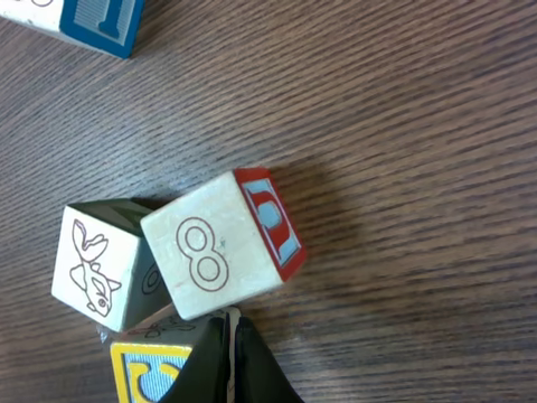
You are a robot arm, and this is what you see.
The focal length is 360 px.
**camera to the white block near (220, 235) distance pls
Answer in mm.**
87 mm.

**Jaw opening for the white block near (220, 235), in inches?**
1.5 in.

